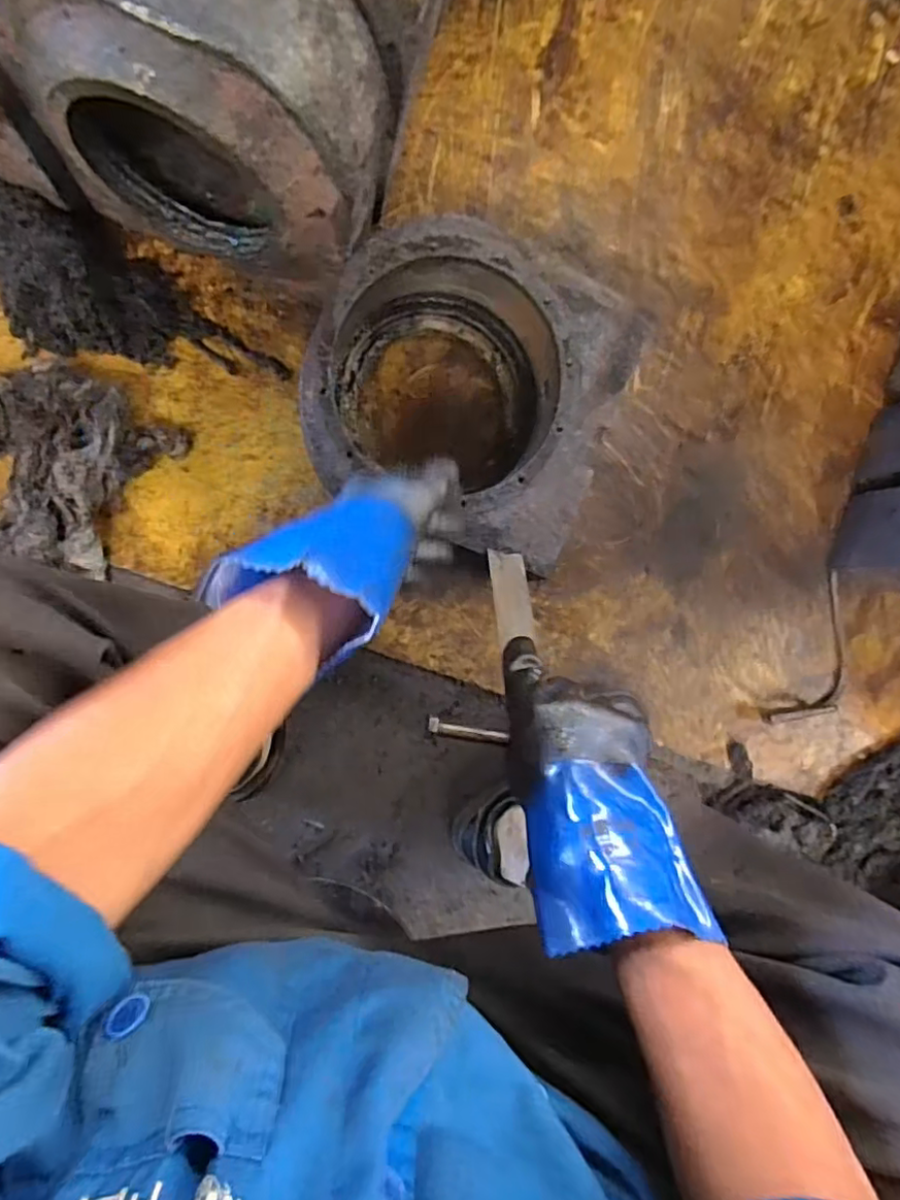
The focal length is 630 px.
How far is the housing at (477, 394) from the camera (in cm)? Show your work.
Edge pixels: (313, 327), (594, 449)
Real span ≈ 32.2 cm
Span in pixels = √((594 - 313)² + (449 - 327)²) = 306 px
Distance from the camera = focal length · real span / span in pixels = 630 · 32.2 / 306 = 66.3 cm
